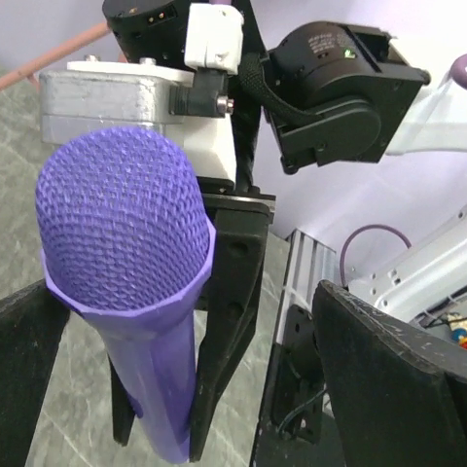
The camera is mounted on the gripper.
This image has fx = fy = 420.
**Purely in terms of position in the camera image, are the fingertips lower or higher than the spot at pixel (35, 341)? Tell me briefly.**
The fingertips are higher in the camera image.

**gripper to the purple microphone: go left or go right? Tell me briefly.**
Left, no doubt.

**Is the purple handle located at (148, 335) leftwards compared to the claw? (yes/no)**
Yes

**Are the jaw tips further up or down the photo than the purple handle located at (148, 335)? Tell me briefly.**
The jaw tips are further up in the photo.

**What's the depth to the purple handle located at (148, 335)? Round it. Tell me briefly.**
Roughly 12 cm from the viewpoint.

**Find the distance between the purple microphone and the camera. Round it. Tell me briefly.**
Somewhere near 10 cm.

